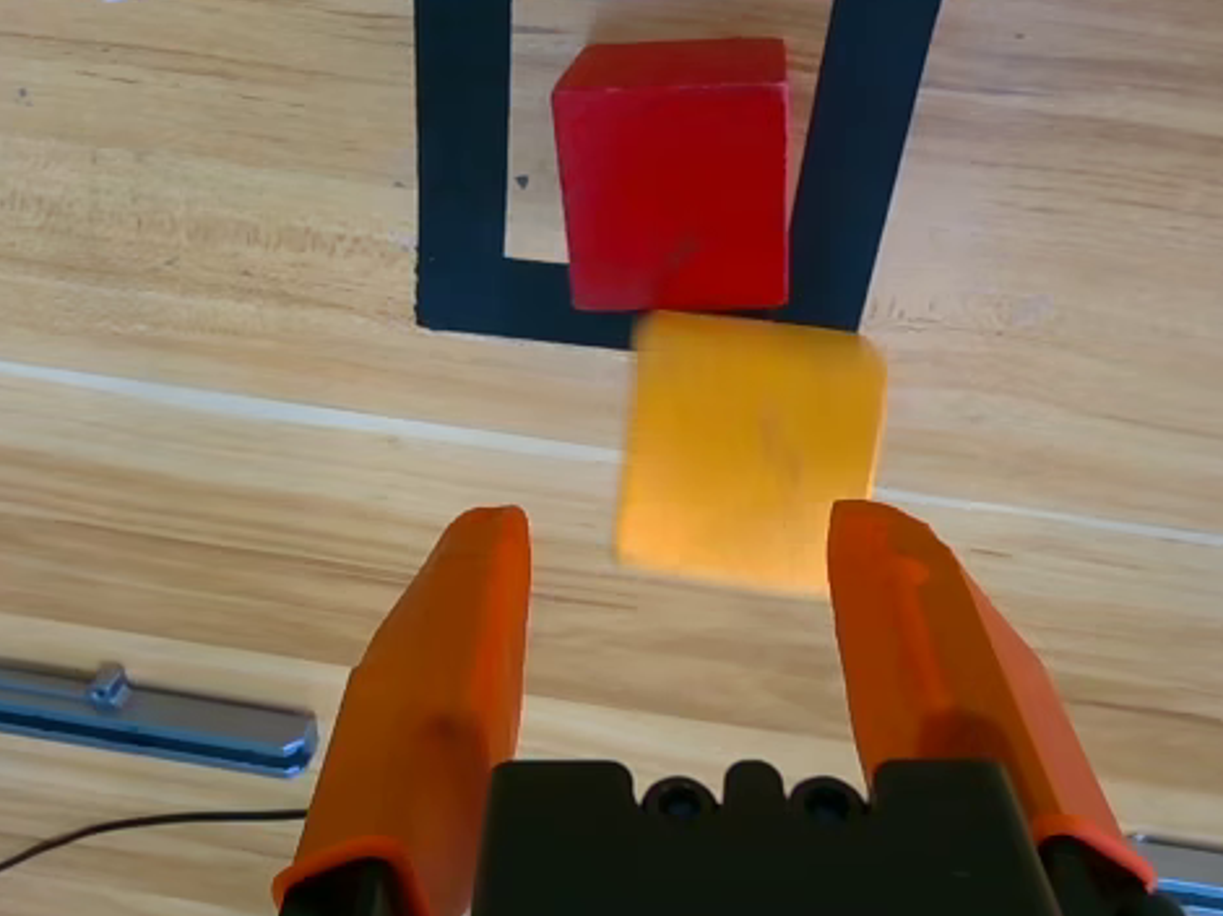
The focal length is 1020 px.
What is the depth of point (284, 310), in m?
0.24
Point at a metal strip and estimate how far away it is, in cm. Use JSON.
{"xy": [3, 696], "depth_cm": 32.0}
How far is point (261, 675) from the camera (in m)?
0.32
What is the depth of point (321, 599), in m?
0.30
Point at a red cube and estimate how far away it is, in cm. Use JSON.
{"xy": [670, 128], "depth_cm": 16.9}
